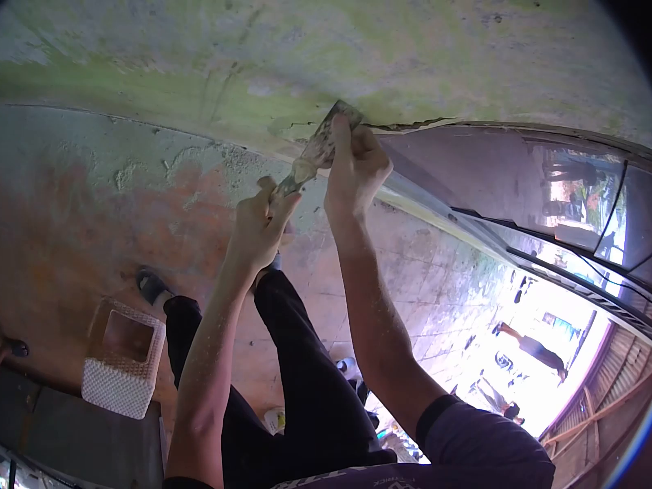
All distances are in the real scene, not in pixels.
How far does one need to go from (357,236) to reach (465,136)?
0.206 meters

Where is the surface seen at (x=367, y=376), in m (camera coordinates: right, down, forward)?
(0.065, 0.196, 0.333)

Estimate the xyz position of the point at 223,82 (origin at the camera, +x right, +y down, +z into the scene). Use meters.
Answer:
(-0.135, -0.224, 0.268)

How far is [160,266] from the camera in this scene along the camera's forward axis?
0.818m

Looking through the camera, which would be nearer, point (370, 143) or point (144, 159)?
point (370, 143)

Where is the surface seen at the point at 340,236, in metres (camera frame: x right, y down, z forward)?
(0.017, -0.009, 0.301)

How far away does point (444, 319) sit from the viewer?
2032 mm

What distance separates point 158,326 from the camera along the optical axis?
82.4 centimetres

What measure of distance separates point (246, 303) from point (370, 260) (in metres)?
0.903

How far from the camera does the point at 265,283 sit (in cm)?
92.4

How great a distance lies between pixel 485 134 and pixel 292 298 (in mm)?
716

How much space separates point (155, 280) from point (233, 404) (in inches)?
22.15

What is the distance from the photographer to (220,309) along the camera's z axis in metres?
0.286

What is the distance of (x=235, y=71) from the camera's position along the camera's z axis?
8.95 inches

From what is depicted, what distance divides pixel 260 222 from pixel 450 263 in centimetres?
182.2

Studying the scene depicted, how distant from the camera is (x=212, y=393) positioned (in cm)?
26.6

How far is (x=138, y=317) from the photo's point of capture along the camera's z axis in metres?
0.770

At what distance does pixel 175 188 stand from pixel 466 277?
7.342 feet

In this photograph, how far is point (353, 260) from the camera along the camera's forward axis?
0.304 meters
